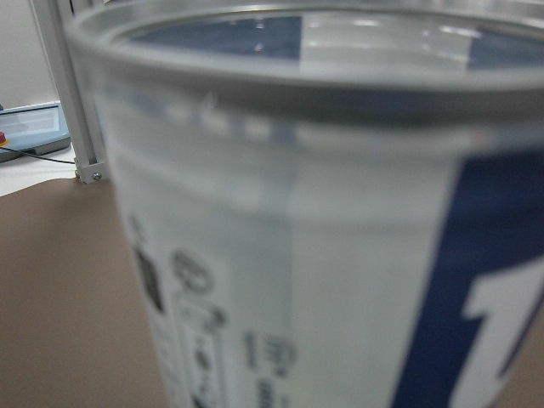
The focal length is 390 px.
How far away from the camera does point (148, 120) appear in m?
0.152

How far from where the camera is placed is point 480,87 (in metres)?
0.149

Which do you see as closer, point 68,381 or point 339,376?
point 339,376

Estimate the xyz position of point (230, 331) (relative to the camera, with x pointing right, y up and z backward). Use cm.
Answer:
(-1.5, -4.5, -13.9)

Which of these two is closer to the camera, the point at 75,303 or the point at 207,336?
the point at 207,336

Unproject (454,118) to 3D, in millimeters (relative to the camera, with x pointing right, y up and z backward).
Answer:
(68, 33, -148)

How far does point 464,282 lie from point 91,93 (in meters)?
0.413

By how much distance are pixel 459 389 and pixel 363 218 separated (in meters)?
0.101

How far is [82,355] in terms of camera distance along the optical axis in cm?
27.7

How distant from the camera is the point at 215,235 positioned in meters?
0.135

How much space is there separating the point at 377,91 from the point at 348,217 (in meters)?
0.045

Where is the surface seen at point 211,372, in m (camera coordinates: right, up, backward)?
(-0.023, -0.064, -0.150)

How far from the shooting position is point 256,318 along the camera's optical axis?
0.134 metres

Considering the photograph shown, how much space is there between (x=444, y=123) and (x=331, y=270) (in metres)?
0.070

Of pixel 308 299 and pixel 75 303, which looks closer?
pixel 308 299

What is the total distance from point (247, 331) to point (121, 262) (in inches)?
10.11

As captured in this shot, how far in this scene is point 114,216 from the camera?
41.9 cm

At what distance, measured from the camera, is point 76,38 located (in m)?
0.388

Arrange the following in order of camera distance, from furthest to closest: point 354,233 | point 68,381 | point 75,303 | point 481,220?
1. point 75,303
2. point 68,381
3. point 481,220
4. point 354,233

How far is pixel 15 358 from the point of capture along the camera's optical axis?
27.4cm

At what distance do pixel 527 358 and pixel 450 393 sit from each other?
5.97 inches

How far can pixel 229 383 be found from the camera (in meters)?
0.146

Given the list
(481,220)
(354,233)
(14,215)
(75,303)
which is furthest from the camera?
(14,215)
